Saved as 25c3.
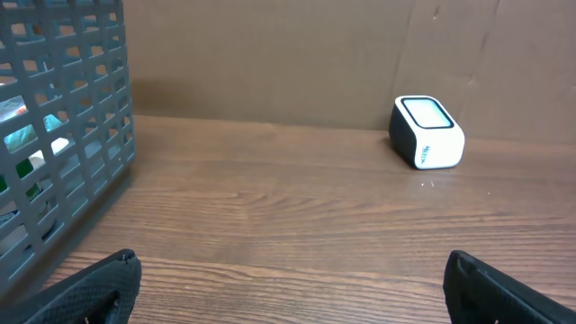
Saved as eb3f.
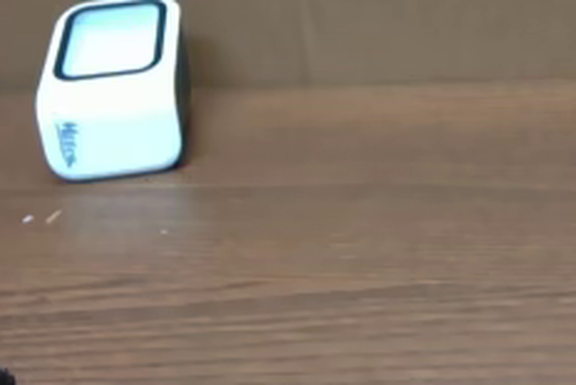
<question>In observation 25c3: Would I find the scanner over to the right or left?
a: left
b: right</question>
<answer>b</answer>
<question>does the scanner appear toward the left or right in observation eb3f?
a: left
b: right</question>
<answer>a</answer>
